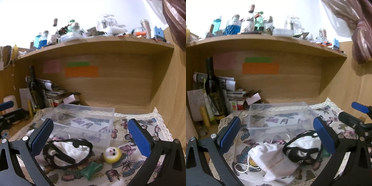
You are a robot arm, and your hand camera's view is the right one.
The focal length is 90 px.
> How far apart are the wooden shelf near 262,41 and the butterfly cloth near 331,111 in real space, point to point?
[A] 47.7 cm
[B] 22.0 cm
[C] 10.1 cm
[A] 47.7 cm
> Estimate the distance between the camera and pixel 306,155.
[A] 15.6 cm
[B] 26.7 cm
[C] 45.7 cm
[D] 78.3 cm
[A] 15.6 cm
> Distance of the white drawstring pouch near 271,159 from the lens?
[A] 14.6 cm
[B] 8.6 cm
[A] 14.6 cm
> How far is pixel 284,65 from where the picture was taken?
[A] 46.8 cm
[B] 155.6 cm
[C] 85.3 cm
[D] 25.7 cm
[A] 46.8 cm
> what's the real distance pixel 273,125 to the white drawstring pouch near 271,159
[A] 29.5 cm
[B] 13.3 cm
[C] 19.8 cm
[D] 43.9 cm
[C] 19.8 cm
> Please tell me whether the wooden shelf near 262,41 or pixel 273,125 is farther from the camera.
[A] pixel 273,125
[B] the wooden shelf near 262,41
[A] pixel 273,125
> What's the range from the camera to the butterfly cloth near 331,111?
[A] 73.6 cm
[B] 42.5 cm
[B] 42.5 cm
